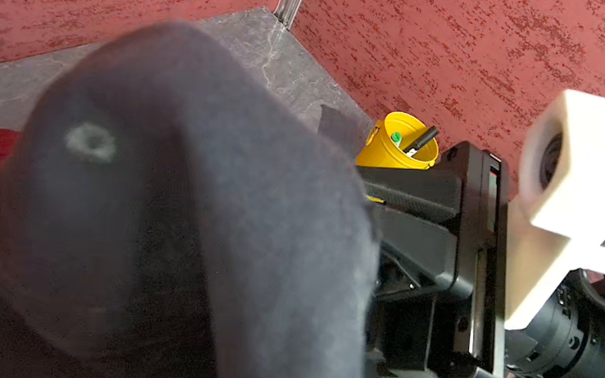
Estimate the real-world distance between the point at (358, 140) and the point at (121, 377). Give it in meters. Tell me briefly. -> Taking depth into account, the point at (358, 140) and the point at (121, 377) are 0.654 meters apart.
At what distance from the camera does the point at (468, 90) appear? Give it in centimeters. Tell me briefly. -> The point at (468, 90) lies at roughly 67.8 centimeters from the camera.
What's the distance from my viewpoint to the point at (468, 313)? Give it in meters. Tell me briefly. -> The point at (468, 313) is at a depth of 0.171 meters.
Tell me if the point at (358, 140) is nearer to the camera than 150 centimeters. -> Yes.
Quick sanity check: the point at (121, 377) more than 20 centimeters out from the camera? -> No.
